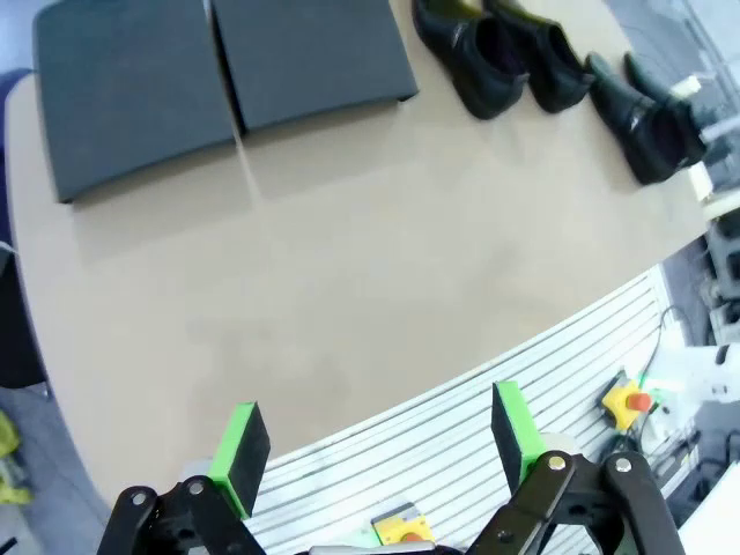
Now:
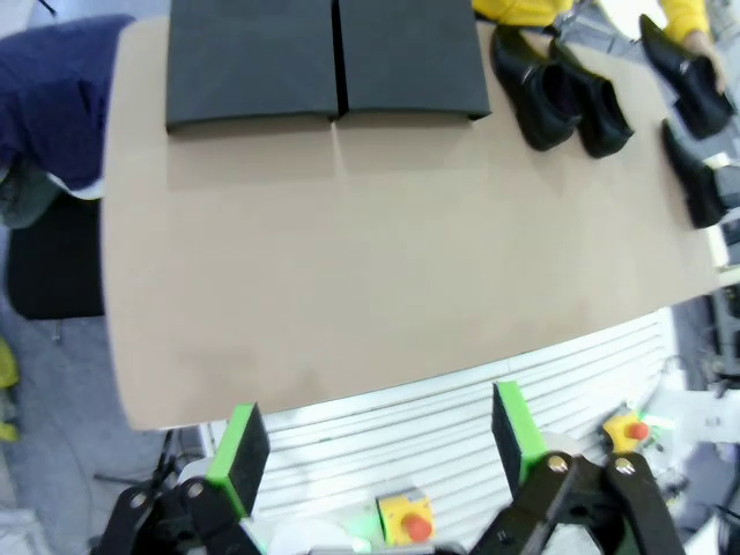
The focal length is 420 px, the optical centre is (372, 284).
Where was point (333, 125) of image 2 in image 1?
[240, 148]
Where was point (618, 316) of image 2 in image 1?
[602, 289]
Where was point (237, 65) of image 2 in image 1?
[115, 112]
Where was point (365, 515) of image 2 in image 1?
[364, 539]
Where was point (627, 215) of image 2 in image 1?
[598, 173]
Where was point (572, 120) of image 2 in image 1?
[519, 80]
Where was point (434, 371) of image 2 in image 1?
[400, 400]
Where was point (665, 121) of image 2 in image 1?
[627, 56]
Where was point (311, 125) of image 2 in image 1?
[216, 152]
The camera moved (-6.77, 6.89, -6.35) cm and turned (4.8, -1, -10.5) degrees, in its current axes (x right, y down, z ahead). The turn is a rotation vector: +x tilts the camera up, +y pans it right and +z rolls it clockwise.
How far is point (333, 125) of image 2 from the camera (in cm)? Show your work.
Match in image 1: (240, 148)
Lens distortion: too large to triangulate
Depth ≈ 55.4 cm
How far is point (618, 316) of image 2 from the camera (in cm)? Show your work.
Match in image 1: (602, 289)
Lens distortion: too large to triangulate
Depth ≈ 64.4 cm
